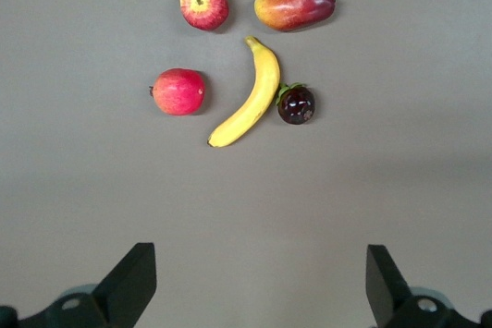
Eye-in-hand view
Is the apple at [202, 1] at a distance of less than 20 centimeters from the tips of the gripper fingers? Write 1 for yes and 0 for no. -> 0
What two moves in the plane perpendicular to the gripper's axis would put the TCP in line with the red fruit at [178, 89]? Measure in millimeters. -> left: 148 millimeters, then up: 87 millimeters
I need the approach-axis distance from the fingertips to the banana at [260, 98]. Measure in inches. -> 16.0 inches
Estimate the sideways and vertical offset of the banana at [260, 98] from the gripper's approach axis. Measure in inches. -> left: 1.0 inches, then up: 2.9 inches
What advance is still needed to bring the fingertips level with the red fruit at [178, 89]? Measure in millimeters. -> 386 millimeters
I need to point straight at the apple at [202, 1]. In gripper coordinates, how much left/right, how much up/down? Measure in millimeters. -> left: 108 millimeters, then up: 215 millimeters
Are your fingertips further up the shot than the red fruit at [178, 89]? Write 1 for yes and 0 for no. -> 0
